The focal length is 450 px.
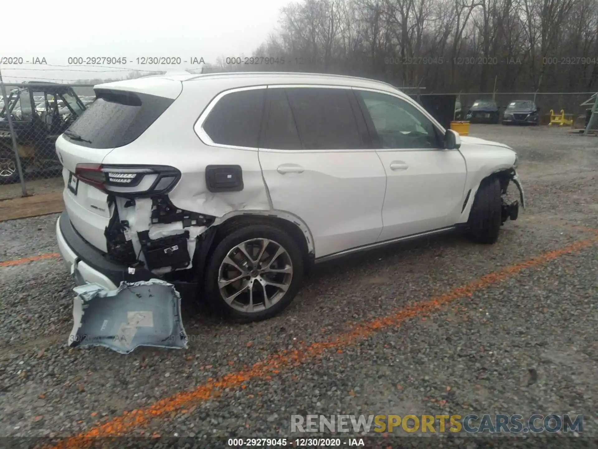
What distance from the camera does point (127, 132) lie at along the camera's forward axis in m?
2.94

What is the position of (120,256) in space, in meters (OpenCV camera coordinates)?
(-1.16, 0.21, 2.92)

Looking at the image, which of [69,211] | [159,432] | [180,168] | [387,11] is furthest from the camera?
[387,11]

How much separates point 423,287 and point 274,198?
1679 millimetres

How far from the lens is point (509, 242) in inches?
200

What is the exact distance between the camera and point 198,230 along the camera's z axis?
3.04 metres

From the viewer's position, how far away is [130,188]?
2.78m

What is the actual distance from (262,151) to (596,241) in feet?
13.5

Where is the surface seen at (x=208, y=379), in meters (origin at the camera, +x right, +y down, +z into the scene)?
(-0.56, 0.96, 2.79)

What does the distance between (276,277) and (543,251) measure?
3113 mm

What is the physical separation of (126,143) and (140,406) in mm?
1607

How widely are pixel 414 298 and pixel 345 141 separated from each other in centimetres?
145

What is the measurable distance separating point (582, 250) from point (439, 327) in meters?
2.51

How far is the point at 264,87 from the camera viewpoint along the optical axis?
11.2ft

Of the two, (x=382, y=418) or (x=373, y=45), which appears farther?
(x=373, y=45)

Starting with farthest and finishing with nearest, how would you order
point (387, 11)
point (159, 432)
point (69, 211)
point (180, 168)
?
point (387, 11) → point (69, 211) → point (180, 168) → point (159, 432)

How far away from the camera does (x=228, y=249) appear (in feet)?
10.3

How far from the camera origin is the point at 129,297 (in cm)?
291

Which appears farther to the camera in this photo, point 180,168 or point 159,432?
point 180,168

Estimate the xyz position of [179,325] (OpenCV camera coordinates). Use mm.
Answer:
(-804, 683, 3020)

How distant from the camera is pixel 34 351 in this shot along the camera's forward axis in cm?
308

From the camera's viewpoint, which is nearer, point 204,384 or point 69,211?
point 204,384

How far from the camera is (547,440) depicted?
91.7 inches
